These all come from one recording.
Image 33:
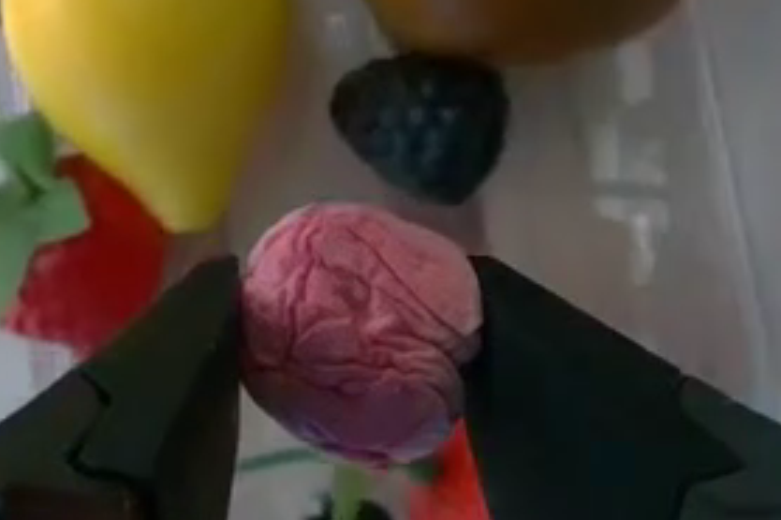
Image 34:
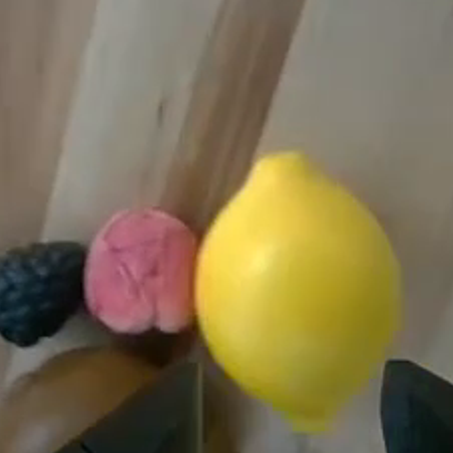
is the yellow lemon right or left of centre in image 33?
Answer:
left
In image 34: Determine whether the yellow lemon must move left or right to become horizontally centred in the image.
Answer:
left
